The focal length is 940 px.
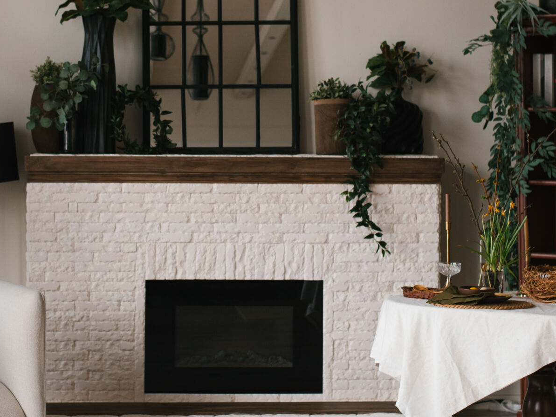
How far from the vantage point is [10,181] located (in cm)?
444

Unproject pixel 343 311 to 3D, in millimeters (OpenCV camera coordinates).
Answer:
(297, 468, 4361)

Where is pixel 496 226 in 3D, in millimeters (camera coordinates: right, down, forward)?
(880, 71, 3855)

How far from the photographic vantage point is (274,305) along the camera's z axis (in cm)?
442

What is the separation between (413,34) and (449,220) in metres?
0.95

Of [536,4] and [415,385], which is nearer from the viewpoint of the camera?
[415,385]

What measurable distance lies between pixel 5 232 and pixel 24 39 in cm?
96

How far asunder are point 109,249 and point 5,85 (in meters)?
1.02

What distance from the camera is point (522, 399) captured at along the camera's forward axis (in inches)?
151

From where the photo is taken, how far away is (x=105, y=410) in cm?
427

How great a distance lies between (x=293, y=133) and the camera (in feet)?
15.1

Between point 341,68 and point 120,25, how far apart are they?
1.12 metres

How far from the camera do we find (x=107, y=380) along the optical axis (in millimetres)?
4290

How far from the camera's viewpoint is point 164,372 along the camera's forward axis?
436 cm

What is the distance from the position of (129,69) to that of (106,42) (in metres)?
0.29

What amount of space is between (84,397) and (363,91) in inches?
77.3

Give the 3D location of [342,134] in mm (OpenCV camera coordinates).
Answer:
(295, -340, 4296)

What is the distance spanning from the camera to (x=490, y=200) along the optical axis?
4.57m

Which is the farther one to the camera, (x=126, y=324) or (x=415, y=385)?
(x=126, y=324)

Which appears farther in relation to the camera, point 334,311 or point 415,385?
point 334,311

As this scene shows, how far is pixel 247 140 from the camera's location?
4619 mm
